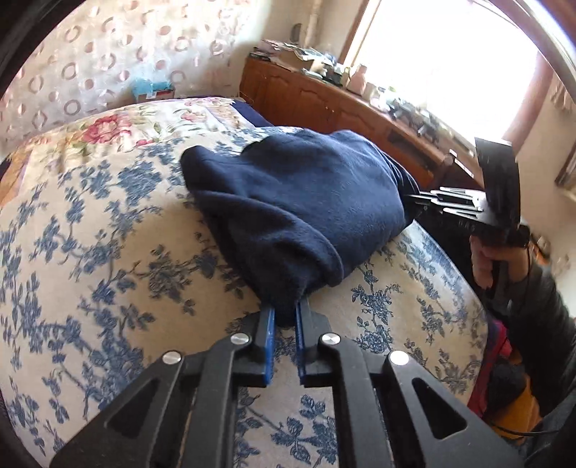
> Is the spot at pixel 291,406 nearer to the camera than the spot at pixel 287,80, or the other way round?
the spot at pixel 291,406
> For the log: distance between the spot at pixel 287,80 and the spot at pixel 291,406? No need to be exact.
approximately 177 centimetres
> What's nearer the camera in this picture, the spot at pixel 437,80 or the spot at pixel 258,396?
the spot at pixel 258,396
